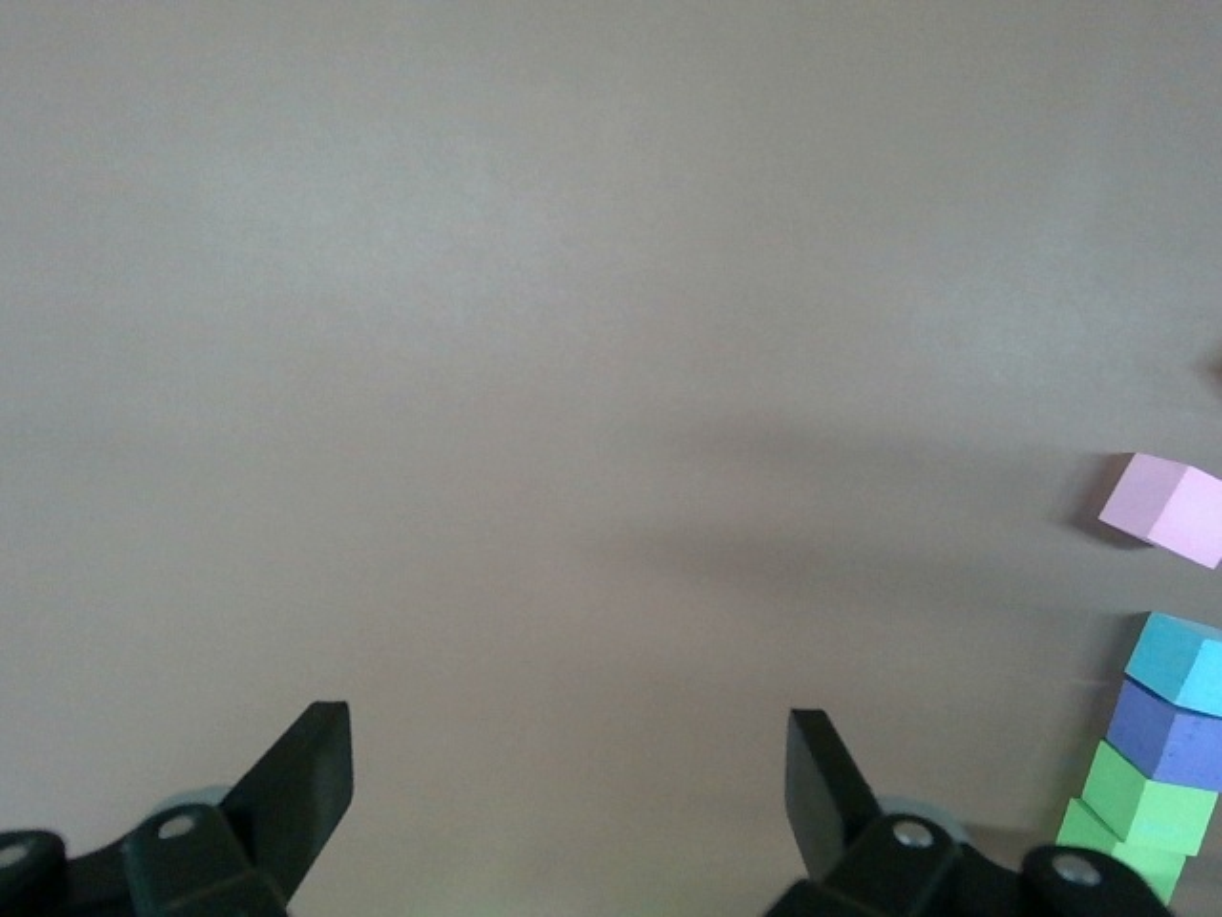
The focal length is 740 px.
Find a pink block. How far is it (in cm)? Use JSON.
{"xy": [1165, 501], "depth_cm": 55.4}
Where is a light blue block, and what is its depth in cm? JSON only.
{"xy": [1177, 658], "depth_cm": 59.1}
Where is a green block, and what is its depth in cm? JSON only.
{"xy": [1148, 812], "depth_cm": 59.6}
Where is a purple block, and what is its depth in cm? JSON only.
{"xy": [1173, 744], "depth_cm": 58.6}
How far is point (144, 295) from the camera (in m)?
0.59
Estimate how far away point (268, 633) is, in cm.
63.9
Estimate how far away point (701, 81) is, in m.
0.56
